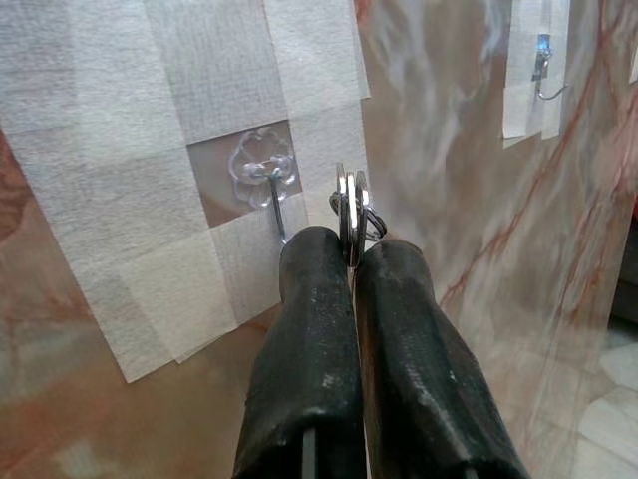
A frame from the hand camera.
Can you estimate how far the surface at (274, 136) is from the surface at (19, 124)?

5.8 cm

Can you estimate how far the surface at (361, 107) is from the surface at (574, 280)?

36.7 cm

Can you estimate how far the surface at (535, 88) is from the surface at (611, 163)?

23.5 cm

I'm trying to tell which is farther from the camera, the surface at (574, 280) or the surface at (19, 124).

the surface at (574, 280)

